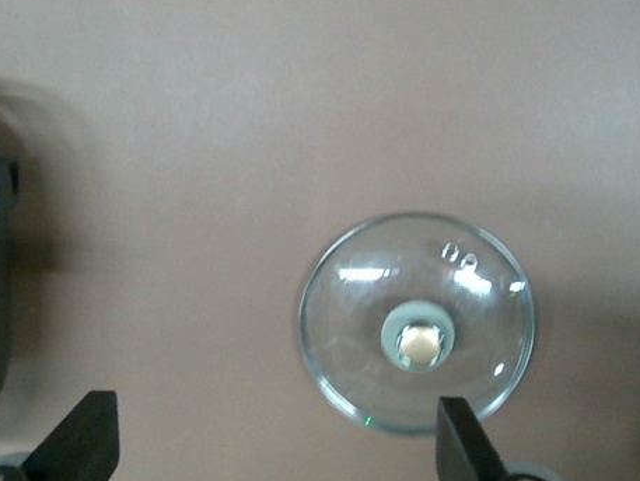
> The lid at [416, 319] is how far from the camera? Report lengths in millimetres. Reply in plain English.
Roughly 524 mm from the viewpoint.
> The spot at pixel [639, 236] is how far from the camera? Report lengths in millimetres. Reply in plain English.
Roughly 539 mm from the viewpoint.
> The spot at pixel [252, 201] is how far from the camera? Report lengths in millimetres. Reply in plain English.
Roughly 563 mm from the viewpoint.
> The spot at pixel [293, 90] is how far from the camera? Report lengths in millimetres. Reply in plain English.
Roughly 540 mm from the viewpoint.
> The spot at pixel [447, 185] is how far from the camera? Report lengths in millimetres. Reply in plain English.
Roughly 545 mm from the viewpoint.
